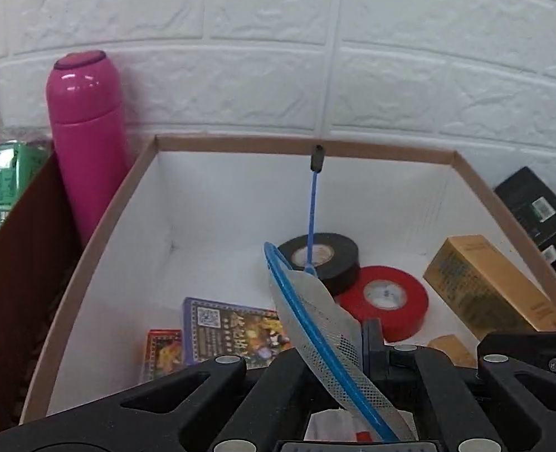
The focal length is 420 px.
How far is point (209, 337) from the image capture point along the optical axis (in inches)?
10.35

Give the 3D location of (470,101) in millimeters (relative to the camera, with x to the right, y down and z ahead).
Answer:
(171, -115, 337)

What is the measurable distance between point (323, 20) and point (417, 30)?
78 mm

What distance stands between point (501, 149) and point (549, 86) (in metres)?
0.08

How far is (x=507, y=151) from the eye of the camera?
0.37 meters

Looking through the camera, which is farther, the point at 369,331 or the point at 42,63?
the point at 42,63

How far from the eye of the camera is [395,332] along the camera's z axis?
304 mm

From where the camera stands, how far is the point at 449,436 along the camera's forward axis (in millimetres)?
59

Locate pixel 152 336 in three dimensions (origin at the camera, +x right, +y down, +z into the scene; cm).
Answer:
(-9.3, 7.8, 28.5)

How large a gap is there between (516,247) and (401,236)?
0.484 feet

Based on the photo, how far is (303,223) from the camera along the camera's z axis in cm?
38.0

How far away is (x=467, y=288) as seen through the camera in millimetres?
166

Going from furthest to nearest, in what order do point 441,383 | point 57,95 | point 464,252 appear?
point 57,95 > point 464,252 > point 441,383

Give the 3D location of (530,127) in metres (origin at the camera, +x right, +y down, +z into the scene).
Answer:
(0.245, -0.100, 0.348)

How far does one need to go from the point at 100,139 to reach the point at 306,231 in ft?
0.66

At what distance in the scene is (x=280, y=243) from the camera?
0.39 meters

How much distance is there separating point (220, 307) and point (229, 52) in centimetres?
19.9

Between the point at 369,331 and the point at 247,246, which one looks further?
the point at 247,246

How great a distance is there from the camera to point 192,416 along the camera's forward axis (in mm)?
73

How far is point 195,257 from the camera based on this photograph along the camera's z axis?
1.260ft

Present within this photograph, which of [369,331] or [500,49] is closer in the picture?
[369,331]

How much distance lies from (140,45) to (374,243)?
28.0 centimetres

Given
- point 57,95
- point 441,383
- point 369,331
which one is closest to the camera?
point 441,383
